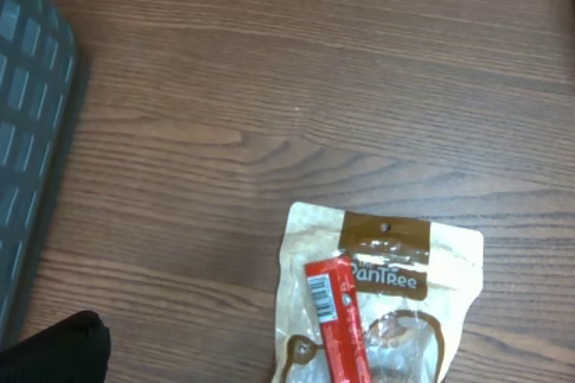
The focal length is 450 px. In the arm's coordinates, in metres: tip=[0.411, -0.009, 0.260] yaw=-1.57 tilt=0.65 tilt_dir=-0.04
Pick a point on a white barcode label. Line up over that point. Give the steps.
White barcode label: at (318, 282)
Spot straight below the gripper: (328, 289)
Gap right in the picture ≈ -0.007 m
Gap up in the picture ≈ 0.005 m
Picture right, in the arm's axes = (cos(yaw), sin(yaw)) = (cos(-1.57), sin(-1.57)) = (0.001, -1.000)
Picture up, in the arm's axes = (-sin(yaw), cos(yaw)) = (1.000, 0.001)
Move = gap right · picture right + gap up · picture up = -0.007 · (0.001, -1.000) + 0.005 · (1.000, 0.001) = (0.005, 0.007) m
Target = tip + move = (0.411, -0.009) + (0.005, 0.007) = (0.416, -0.002) m
Distance to move = √(0.005² + 0.007²) = 0.009 m
Lined up before moving (within 0.02 m)? 0.009 < 0.02, so yes
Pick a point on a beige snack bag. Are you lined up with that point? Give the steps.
Beige snack bag: at (416, 258)
Spot straight below the gripper: (328, 289)
Gap right in the picture ≈ 0.068 m
Gap up in the picture ≈ 0.023 m
Picture right, in the arm's axes = (cos(yaw), sin(yaw)) = (cos(-1.57), sin(-1.57)) = (0.001, -1.000)
Picture up, in the arm's axes = (-sin(yaw), cos(yaw)) = (1.000, 0.001)
Move = gap right · picture right + gap up · picture up = 0.068 · (0.001, -1.000) + 0.023 · (1.000, 0.001) = (0.023, -0.068) m
Target = tip + move = (0.411, -0.009) + (0.023, -0.068) = (0.434, -0.077) m
Distance to move = √(0.023² + (-0.068)²) = 0.072 m
Lined up (within 0.02 m)? 0.072 ≥ 0.02, so no
